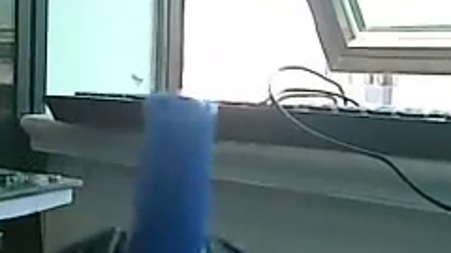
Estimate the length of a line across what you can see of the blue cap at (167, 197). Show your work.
True size ≈ 1.0 cm
Endpoints: (137, 194), (208, 203)
Size in the image = √((208 - 137)² + (203 - 194)²) = 72 px
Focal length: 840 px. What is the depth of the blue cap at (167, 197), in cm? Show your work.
Depth = focal length × true size / size in the image = 840 × 1.0 / 72 = 11.7 cm
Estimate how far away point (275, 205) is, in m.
0.561
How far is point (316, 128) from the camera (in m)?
0.505
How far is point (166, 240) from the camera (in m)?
0.121
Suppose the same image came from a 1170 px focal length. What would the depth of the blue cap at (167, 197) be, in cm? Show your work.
Depth = focal length × true size / size in the image = 1170 × 1.0 / 72 = 16.2 cm
